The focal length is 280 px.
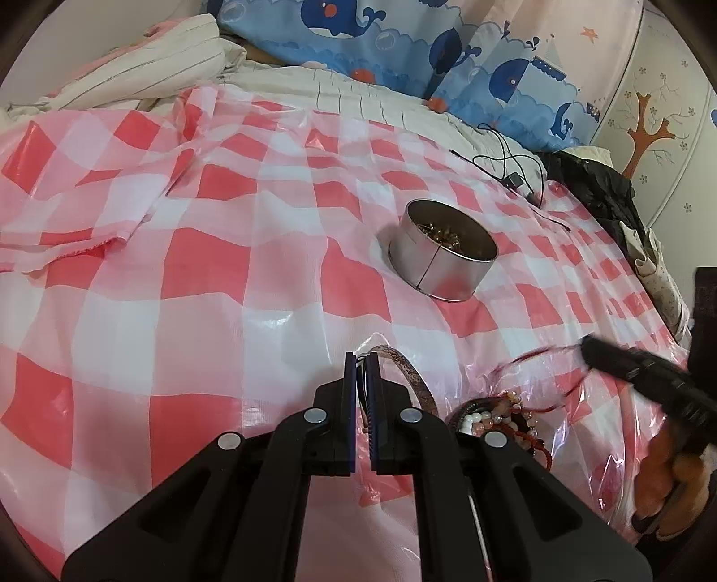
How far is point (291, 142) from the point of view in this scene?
1.159ft

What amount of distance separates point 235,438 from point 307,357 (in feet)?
0.245

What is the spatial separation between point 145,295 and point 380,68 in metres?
1.038

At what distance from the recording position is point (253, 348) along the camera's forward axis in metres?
0.134

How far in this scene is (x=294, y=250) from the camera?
0.171 meters

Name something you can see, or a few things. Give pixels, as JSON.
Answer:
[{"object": "bangle", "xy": [410, 374]}]

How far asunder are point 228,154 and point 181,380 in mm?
246

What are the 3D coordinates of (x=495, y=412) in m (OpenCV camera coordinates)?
(0.096, 0.083, 0.161)

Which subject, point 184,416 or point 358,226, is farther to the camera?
point 358,226

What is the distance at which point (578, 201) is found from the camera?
609mm

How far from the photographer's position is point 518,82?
628mm

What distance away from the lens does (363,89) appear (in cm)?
66.8

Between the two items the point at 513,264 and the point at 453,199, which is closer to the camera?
the point at 513,264

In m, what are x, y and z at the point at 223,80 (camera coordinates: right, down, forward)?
(-0.329, -0.526, 0.475)

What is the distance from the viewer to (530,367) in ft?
0.666

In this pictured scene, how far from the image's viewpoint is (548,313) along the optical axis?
255mm

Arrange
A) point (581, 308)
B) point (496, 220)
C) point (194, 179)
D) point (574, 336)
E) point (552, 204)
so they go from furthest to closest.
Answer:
point (552, 204)
point (496, 220)
point (581, 308)
point (574, 336)
point (194, 179)

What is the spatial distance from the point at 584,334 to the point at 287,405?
347mm
